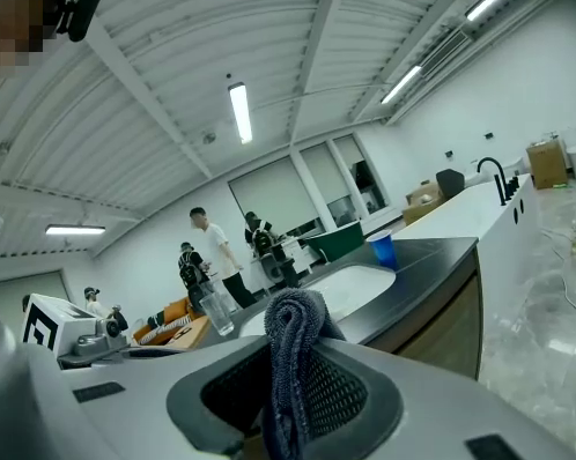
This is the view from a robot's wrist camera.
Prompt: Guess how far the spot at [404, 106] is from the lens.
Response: 135.4 in, roughly.

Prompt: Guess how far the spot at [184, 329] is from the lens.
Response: 70.2 in, roughly.

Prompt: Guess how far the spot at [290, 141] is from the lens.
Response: 148.3 in, roughly.

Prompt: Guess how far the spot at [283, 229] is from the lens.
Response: 157.8 in, roughly.

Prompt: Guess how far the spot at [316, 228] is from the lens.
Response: 163.2 in, roughly.

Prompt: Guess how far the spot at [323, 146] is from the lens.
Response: 168.8 in, roughly.

